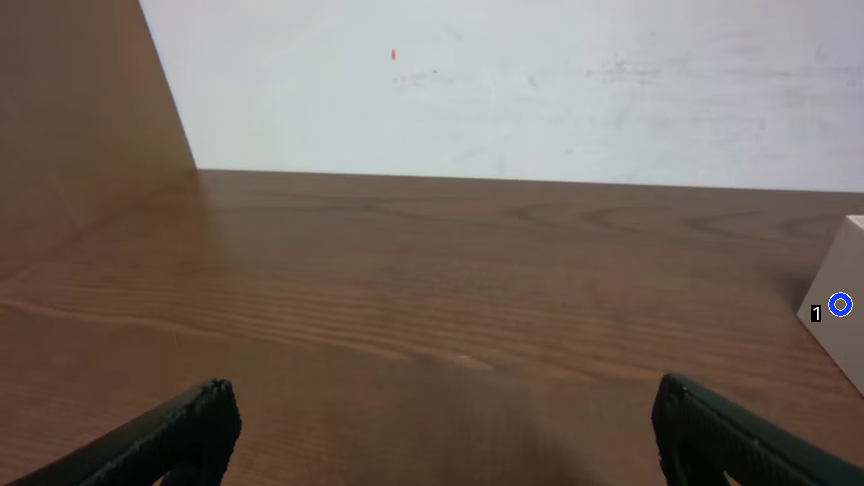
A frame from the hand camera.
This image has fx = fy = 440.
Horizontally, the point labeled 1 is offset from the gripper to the right.
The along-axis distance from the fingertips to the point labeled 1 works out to 0.187 metres.
